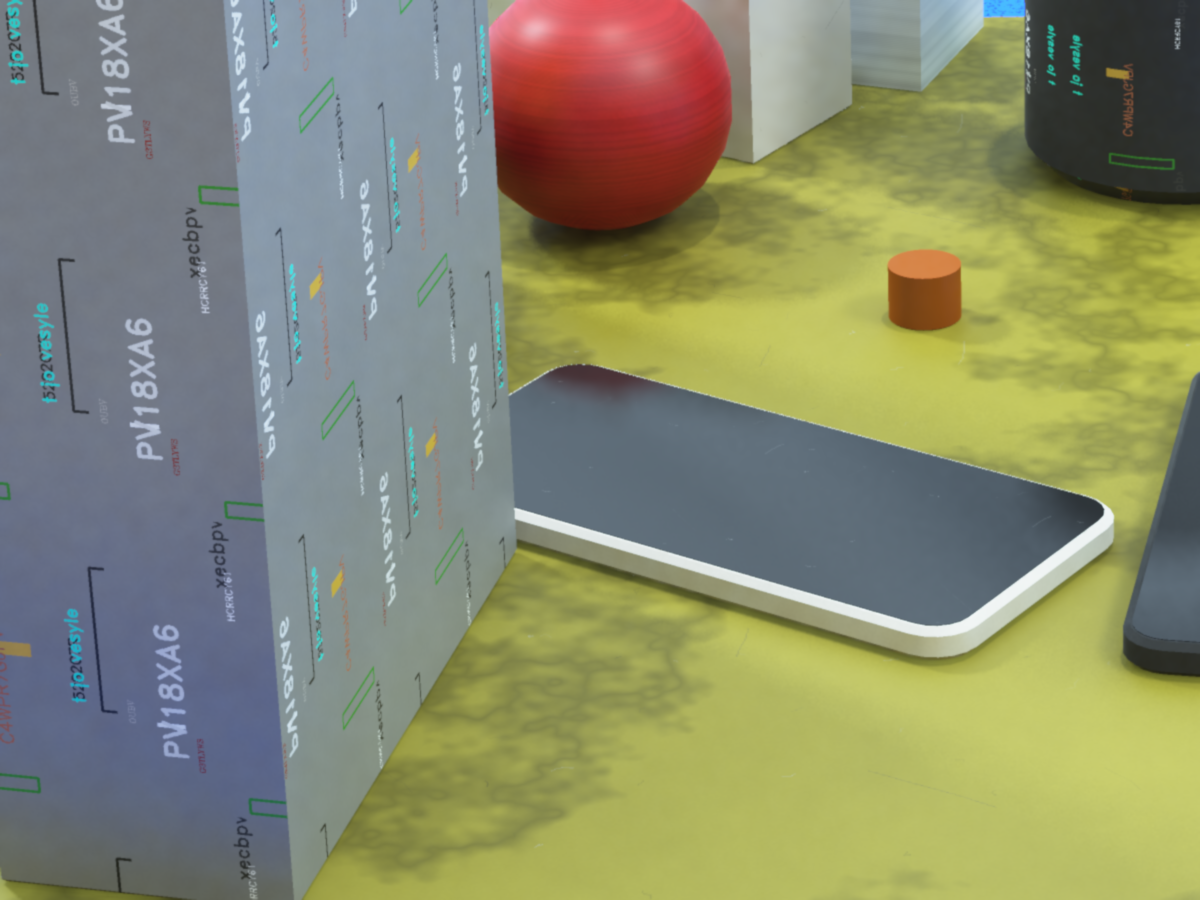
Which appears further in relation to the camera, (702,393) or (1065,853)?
(702,393)

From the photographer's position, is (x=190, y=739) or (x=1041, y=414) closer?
(x=190, y=739)

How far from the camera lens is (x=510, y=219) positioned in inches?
50.58

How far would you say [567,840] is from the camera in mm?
992

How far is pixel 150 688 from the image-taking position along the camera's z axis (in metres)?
0.956

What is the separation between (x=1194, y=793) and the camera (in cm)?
99.8

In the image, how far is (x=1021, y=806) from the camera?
99.7 centimetres

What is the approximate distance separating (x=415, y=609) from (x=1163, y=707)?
159mm

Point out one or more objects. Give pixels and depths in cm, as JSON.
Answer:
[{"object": "cap", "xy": [924, 290], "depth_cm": 120.5}]

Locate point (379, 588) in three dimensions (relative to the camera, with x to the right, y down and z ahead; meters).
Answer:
(-0.046, 0.029, 1.008)

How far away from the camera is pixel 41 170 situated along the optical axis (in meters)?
0.912

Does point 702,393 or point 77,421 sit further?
point 702,393

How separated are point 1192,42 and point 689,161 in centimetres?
13.2

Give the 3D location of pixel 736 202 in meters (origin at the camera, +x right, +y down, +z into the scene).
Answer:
(0.036, -0.065, 1.289)

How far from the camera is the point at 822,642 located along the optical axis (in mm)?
1064

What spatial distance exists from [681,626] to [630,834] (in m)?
0.091

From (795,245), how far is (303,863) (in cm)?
33.7

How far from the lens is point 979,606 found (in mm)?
1059
